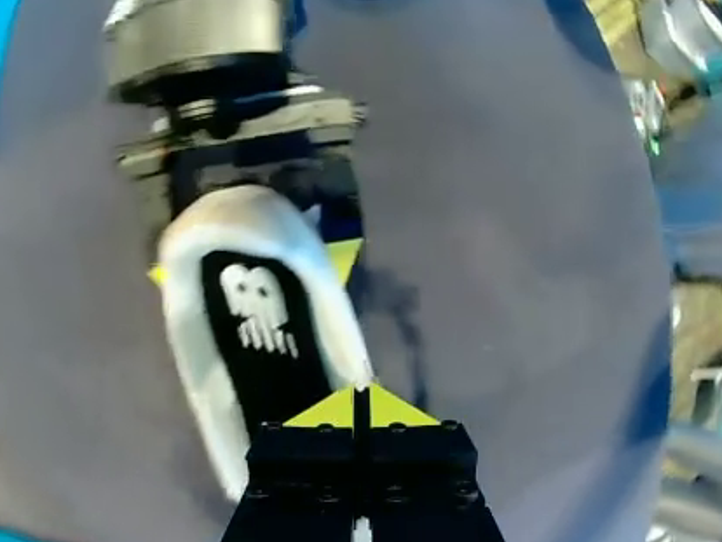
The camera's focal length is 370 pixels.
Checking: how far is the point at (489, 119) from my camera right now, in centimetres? 26.1 cm
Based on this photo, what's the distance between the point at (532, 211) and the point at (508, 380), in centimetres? 13.5 cm
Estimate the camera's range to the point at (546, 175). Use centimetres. 26.8 cm
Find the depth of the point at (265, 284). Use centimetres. 19.8 cm
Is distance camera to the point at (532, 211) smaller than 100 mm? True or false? false
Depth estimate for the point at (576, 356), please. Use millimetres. 276 mm
